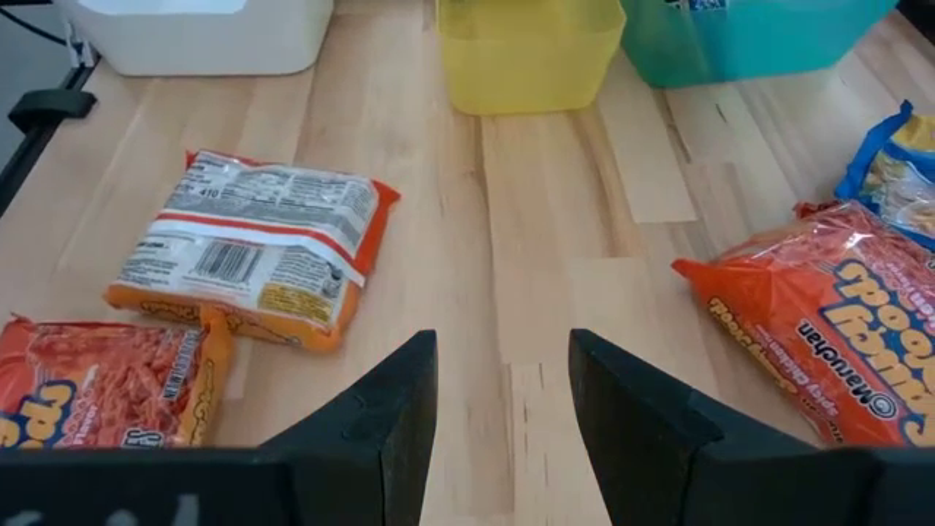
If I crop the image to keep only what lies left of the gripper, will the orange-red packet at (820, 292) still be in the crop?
no

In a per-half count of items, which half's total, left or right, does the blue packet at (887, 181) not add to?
left

